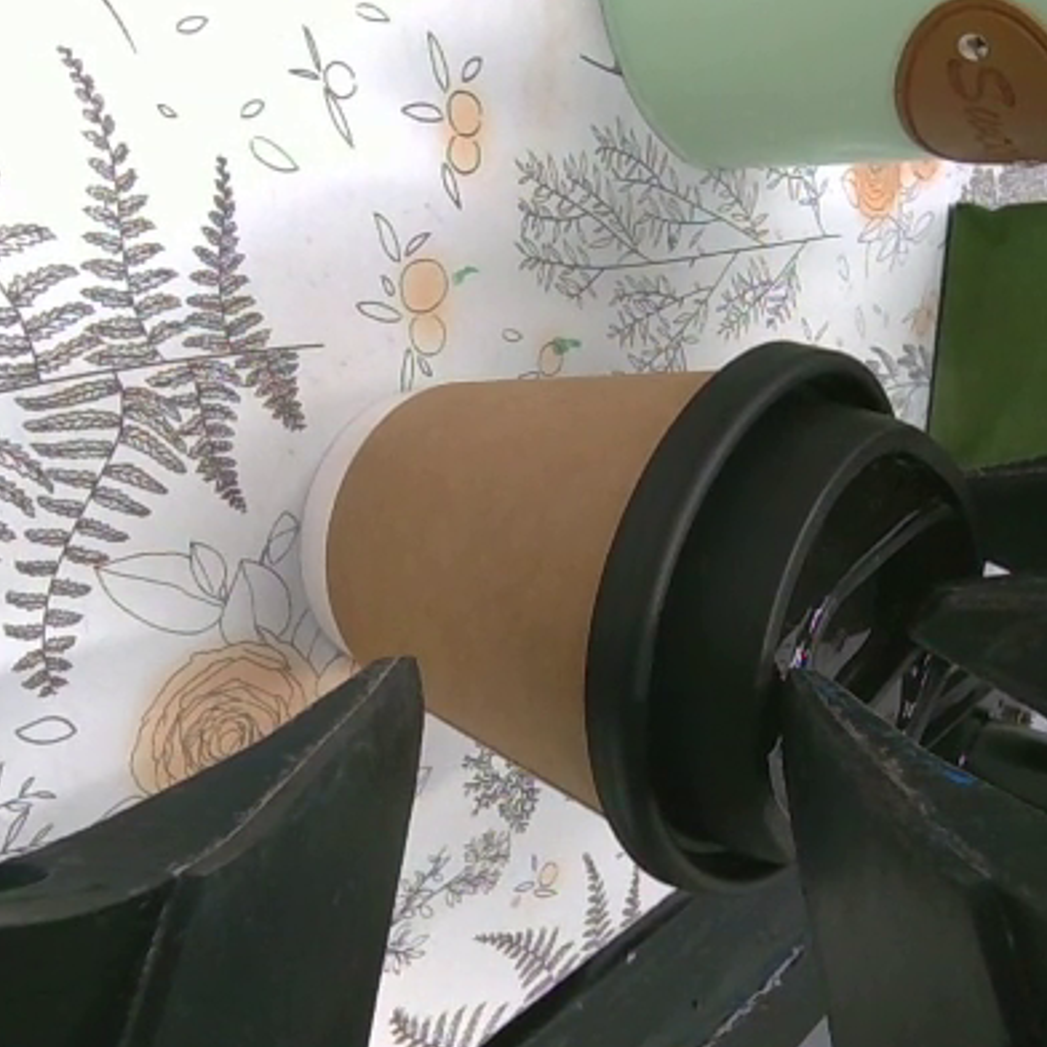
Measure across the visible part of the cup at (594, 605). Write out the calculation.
Physical size ~ 7.9 cm
Edges: (492, 747), (783, 345)
Size in pixels = sqrt((783 - 492)**2 + (747 - 345)**2) = 496 px
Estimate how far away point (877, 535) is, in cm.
16.3
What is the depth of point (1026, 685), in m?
0.174
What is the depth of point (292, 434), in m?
0.198
